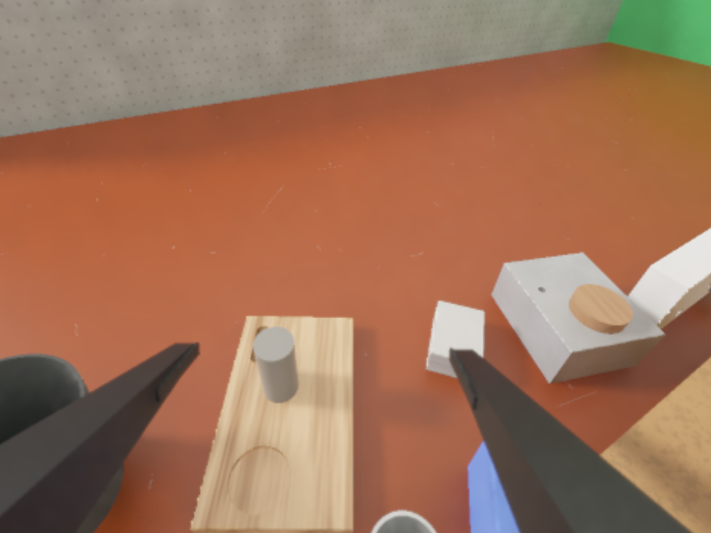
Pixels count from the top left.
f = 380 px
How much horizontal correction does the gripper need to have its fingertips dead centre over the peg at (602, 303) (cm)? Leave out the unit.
19
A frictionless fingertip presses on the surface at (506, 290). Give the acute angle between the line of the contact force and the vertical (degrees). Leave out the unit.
90
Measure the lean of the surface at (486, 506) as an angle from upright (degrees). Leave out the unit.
1
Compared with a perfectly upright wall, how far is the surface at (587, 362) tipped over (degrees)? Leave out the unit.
0
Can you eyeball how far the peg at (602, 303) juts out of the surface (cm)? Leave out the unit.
1
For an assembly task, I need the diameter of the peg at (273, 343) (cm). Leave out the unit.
2
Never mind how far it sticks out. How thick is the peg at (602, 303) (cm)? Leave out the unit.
3
